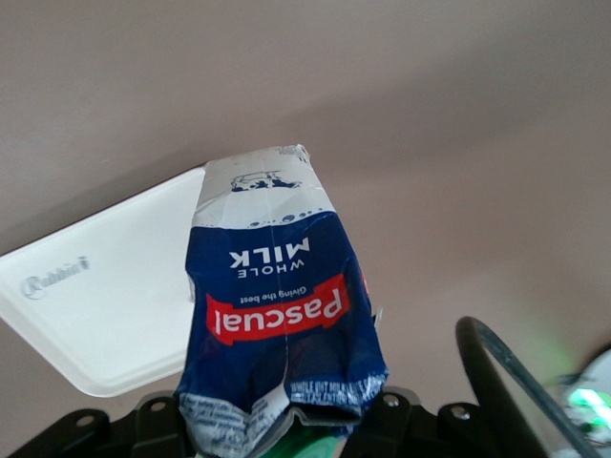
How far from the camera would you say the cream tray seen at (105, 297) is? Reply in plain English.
16.4 inches or so.
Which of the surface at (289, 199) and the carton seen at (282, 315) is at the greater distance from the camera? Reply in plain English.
The farther one is the surface at (289, 199).
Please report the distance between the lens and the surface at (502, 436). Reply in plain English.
Looks like 3.4 inches.
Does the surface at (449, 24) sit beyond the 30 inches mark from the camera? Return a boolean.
false
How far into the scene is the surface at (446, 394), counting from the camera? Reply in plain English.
It's roughly 21.6 inches from the lens.
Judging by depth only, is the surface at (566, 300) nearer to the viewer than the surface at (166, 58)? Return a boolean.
false
